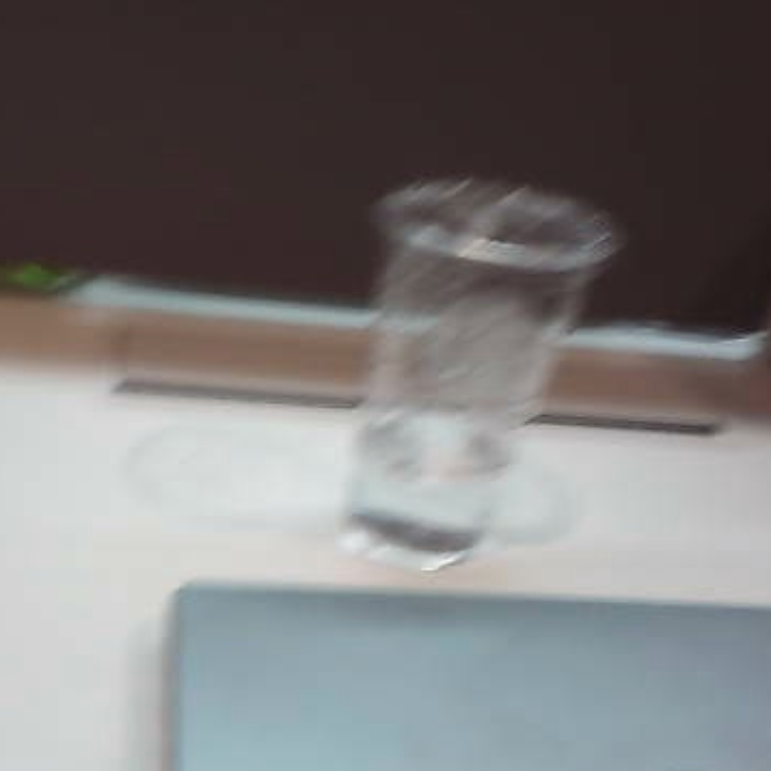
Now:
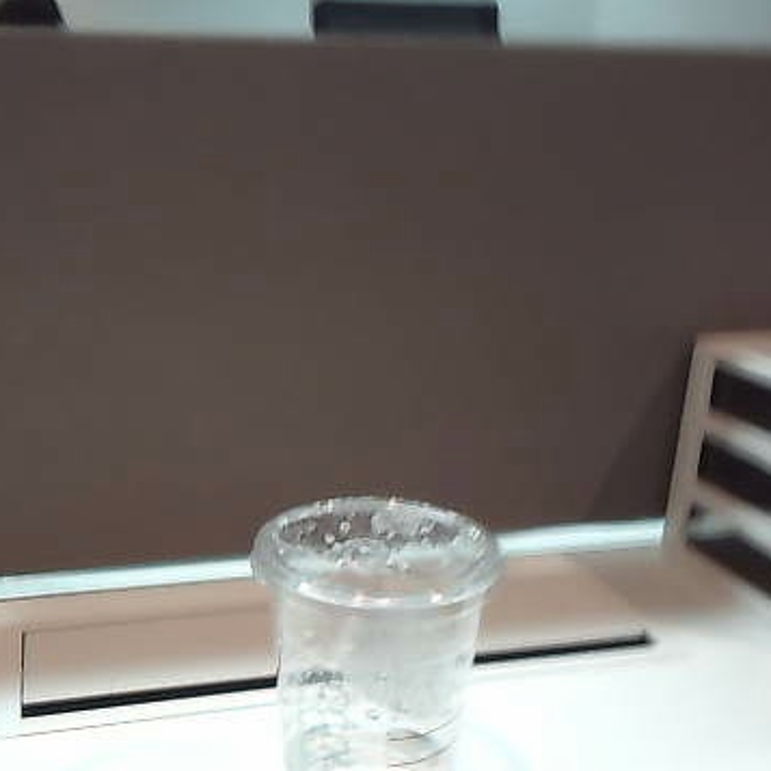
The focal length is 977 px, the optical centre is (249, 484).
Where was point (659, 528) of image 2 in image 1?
[753, 342]
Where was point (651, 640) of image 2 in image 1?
[716, 430]
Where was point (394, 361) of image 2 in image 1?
[524, 118]
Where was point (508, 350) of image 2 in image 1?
[641, 126]
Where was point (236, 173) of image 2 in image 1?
out of view
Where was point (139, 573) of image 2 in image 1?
[234, 305]
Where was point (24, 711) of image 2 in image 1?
[121, 387]
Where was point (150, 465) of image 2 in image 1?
[265, 188]
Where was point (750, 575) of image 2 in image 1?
out of view
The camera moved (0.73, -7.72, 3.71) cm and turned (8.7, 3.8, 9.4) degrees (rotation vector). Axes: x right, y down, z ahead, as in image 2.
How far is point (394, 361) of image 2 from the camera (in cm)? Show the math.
Match in image 1: (524, 118)
Lens distortion: small
With the camera's turn undone = (524, 118) rotated by (-8.7, -3.8, -9.4) degrees = (397, 251)
Disparity in y = 251 - 361 = -110 px
Pixels from centre = 251 - 484 = -233 px
Depth = (focal length × move down - pixels from centre × move ahead) / disparity = (977 × (-7.72) - (-233) × 3.71) / (-110) = (-7542.44 - (-864.43)) / (-110) = -6678.01 / (-110) = 60.7 cm
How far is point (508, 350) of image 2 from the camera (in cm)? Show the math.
Match in image 1: (641, 126)
Lens distortion: small
With the camera's turn undone = (641, 126) rotated by (-8.7, -3.8, -9.4) degrees = (505, 243)
Disparity in y = 243 - 350 = -107 px
Pixels from centre = 243 - 484 = -241 px
Depth = (focal length × move down - pixels from centre × move ahead) / disparity = (977 × (-7.72) - (-241) × 3.71) / (-107) = (-7542.44 - (-894.11)) / (-107) = -6648.33 / (-107) = 62.1 cm
